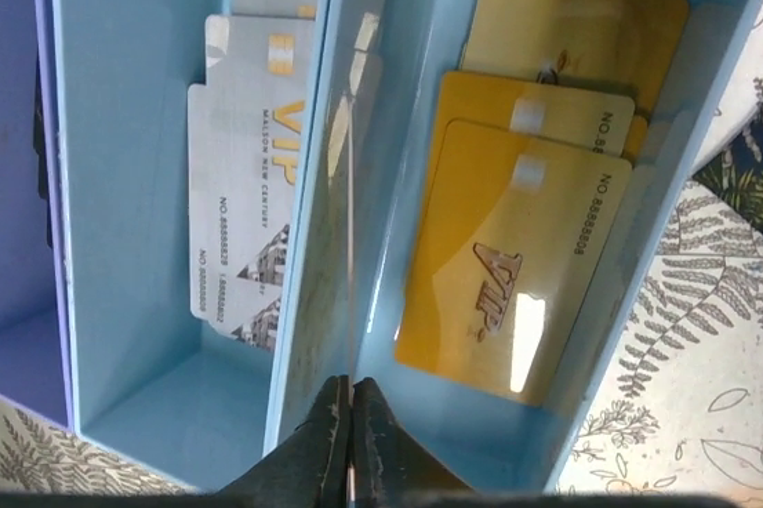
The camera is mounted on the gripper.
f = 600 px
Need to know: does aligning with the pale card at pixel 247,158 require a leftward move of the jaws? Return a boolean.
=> true
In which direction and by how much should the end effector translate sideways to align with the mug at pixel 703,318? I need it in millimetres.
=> I can't see the mug here.
